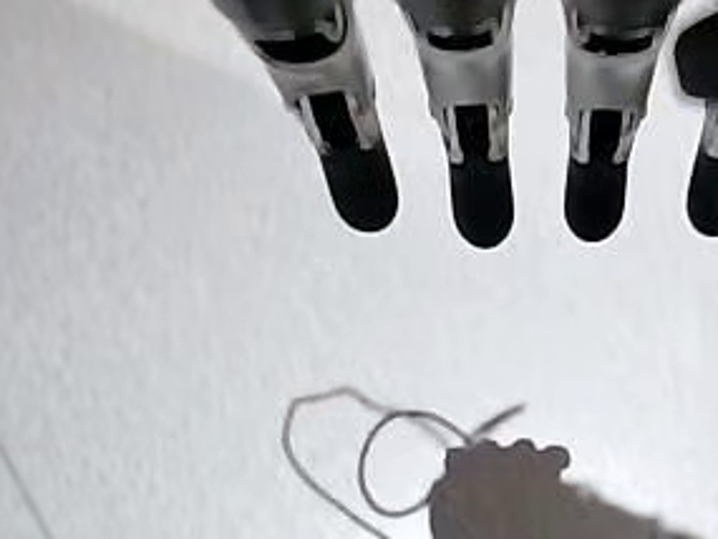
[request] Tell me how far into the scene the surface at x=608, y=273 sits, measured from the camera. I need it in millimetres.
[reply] around 573 millimetres
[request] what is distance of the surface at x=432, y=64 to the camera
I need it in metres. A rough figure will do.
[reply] around 0.16 metres
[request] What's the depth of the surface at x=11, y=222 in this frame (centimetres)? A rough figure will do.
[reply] around 63 centimetres
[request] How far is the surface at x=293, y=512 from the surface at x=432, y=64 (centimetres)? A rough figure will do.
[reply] around 42 centimetres
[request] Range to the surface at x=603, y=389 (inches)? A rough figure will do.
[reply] around 21 inches
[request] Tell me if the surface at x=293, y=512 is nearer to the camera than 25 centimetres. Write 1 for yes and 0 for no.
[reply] 0
